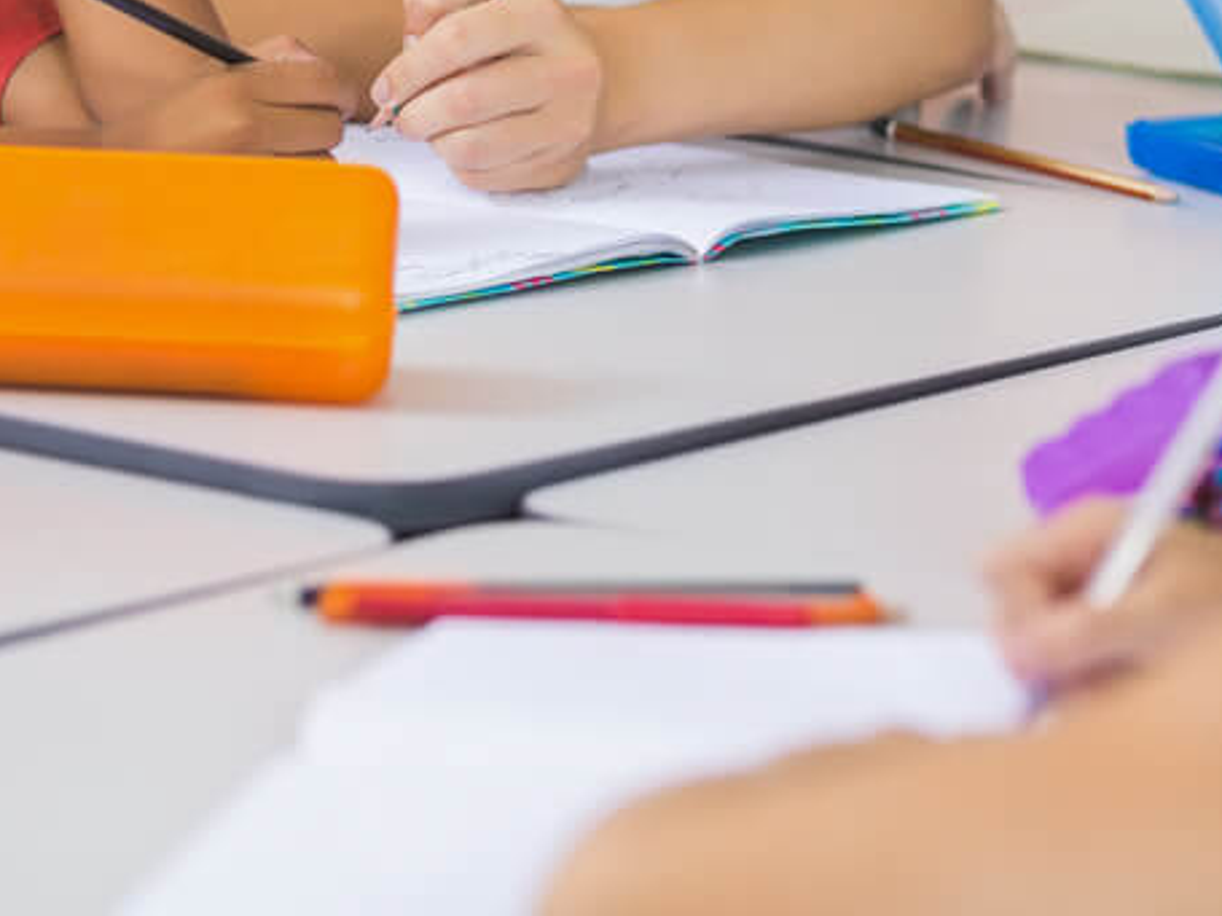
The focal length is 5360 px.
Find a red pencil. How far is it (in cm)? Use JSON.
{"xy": [597, 603], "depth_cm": 144.8}
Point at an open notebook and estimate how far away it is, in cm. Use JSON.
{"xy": [621, 213], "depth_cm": 202.5}
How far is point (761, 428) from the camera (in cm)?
171.6
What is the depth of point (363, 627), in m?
1.469
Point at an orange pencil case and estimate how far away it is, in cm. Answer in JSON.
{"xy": [55, 267], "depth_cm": 169.0}
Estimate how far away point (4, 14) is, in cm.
231.0
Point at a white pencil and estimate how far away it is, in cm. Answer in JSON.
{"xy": [1193, 447], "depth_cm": 133.9}
